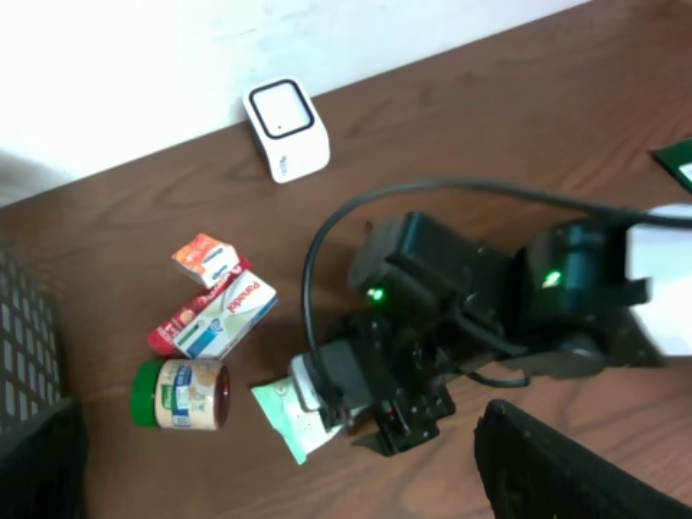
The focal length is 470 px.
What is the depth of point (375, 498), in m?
0.443
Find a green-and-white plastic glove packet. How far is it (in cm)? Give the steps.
Pixel: (297, 424)
Edge pixels: (269, 385), (319, 445)
Span in pixels = √((319 - 269)² + (445 - 385)²) = 78 px
Physical span ≈ 7.7 cm
Depth = focal length × physical span / span in pixels = 470 × 7.7 / 78 = 46.4 cm
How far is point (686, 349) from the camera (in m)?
0.223
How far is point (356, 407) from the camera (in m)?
0.343
